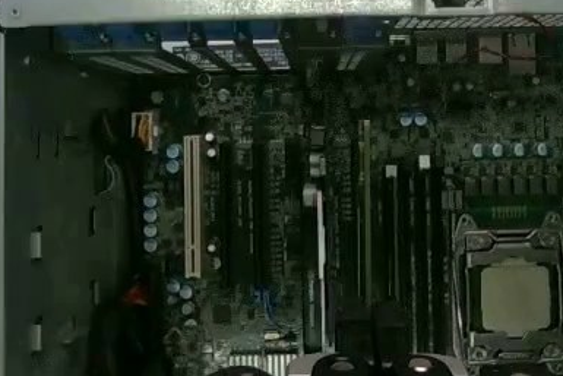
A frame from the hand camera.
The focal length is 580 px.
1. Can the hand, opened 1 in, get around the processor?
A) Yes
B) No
B)
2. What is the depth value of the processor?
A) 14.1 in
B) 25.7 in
A)
